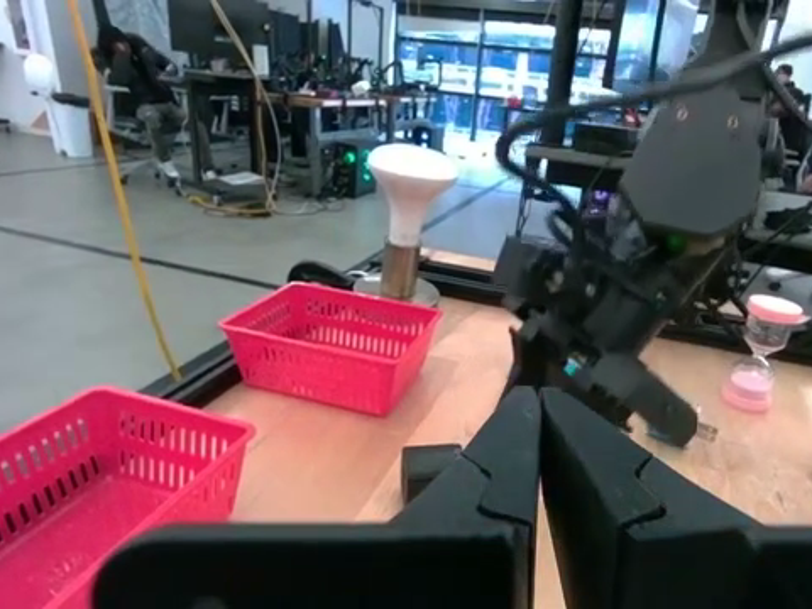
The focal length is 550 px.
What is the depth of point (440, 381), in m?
0.485
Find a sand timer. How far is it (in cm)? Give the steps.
Pixel: (775, 313)
Opposite edges: (748, 409), (779, 299)
Apparent size = √((779 - 748)² + (409 - 299)²) = 114 px
Actual size ≈ 10.3 cm
Distance = focal length · actual size / apparent size = 550 · 10.3 / 114 = 49.7 cm
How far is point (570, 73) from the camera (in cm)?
104.3
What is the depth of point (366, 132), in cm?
433.0
